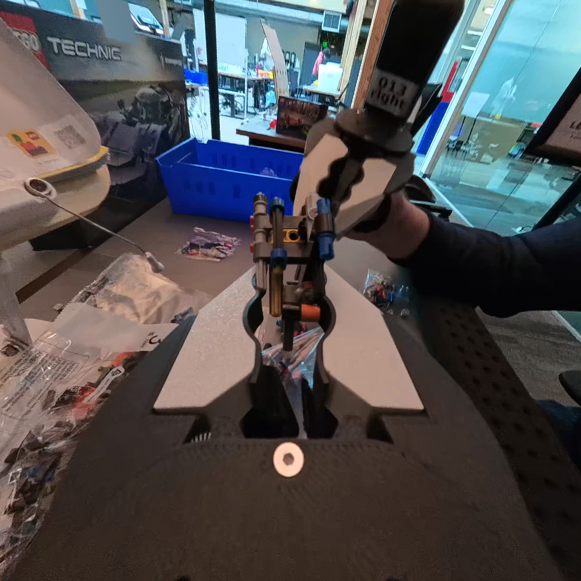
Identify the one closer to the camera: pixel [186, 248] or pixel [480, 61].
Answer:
Pixel [186, 248]
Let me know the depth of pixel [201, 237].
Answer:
About 0.446 m
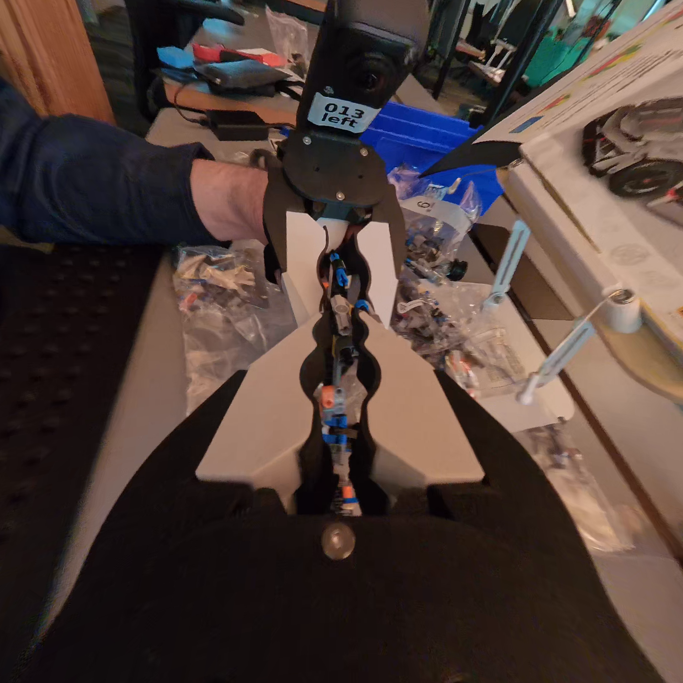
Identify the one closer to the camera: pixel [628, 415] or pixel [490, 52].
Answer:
Pixel [628, 415]
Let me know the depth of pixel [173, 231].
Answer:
About 0.308 m
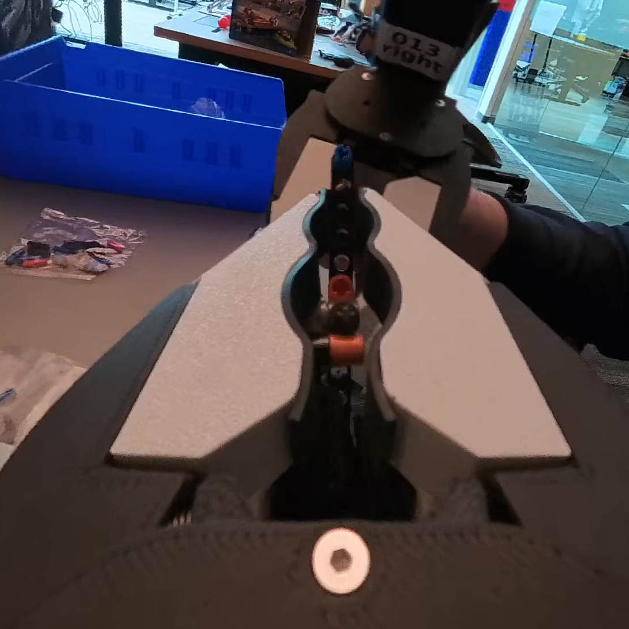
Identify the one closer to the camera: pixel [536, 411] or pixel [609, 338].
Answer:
Pixel [536, 411]
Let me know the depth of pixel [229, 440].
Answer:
About 0.070 m
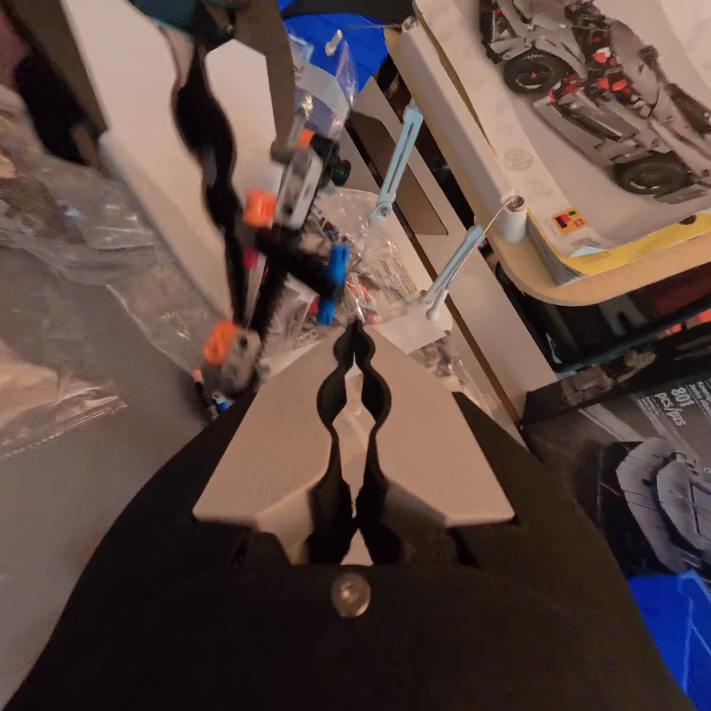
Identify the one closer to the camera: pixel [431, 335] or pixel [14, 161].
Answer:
Pixel [14, 161]
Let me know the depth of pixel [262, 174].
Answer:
About 0.130 m
